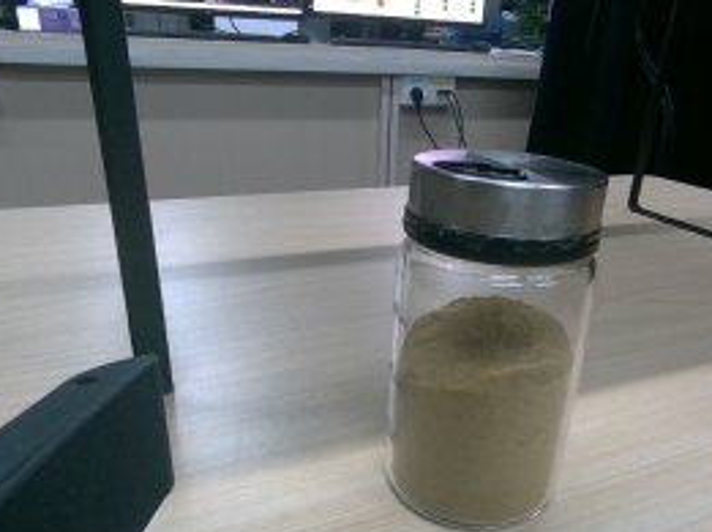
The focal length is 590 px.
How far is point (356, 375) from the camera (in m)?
0.293
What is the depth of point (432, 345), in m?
0.177
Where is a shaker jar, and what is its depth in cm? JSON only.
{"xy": [503, 214], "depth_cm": 16.1}
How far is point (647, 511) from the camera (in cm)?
21.4
